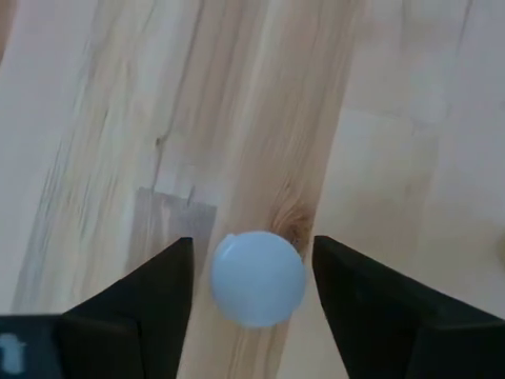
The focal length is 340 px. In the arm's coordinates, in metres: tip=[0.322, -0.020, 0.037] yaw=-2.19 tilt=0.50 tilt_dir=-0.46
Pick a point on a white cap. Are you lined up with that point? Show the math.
White cap: pixel (257, 278)
Spot straight below the gripper: (257, 252)
Error right in the picture ~ 0.000 m
Error up in the picture ~ -0.006 m
Picture right, in the arm's axes = (cos(yaw), sin(yaw)) = (cos(-2.19), sin(-2.19)) = (-0.580, -0.814)
Picture up, in the arm's axes = (-sin(yaw), cos(yaw)) = (0.814, -0.580)
Move = error right * picture right + error up * picture up = 0.000 * (-0.580, -0.814) + (-0.006) * (0.814, -0.580) = (-0.005, 0.003) m
Goal = tip + move = (0.322, -0.020) + (-0.005, 0.003) = (0.317, -0.017) m
Length of the move = sqrt((-0.005)**2 + 0.003**2) = 0.006 m
Lined up (within 0.02 m)? 0.006 < 0.02, so yes
